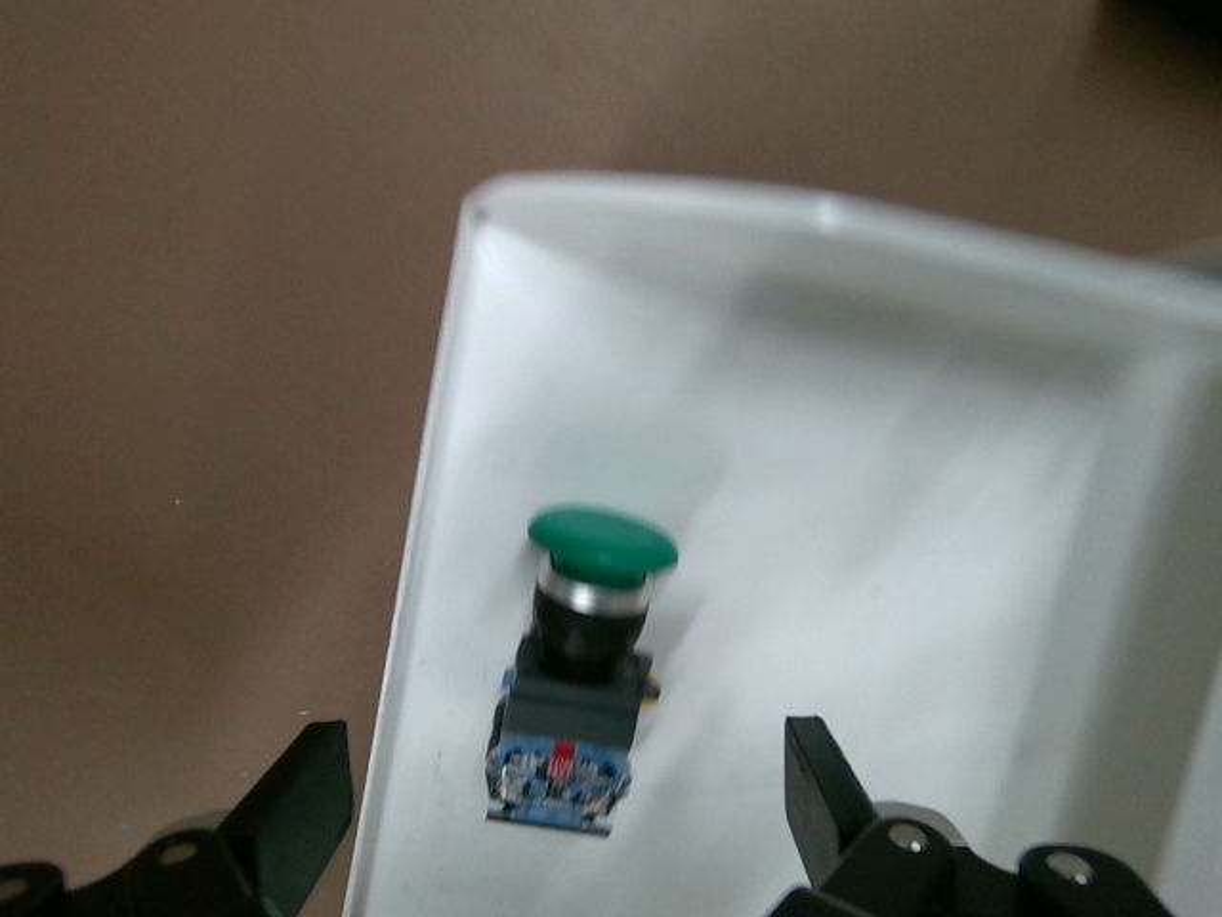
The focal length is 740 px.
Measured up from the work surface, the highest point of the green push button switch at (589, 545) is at 6.7 cm.
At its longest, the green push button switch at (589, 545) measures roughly 4.7 cm.
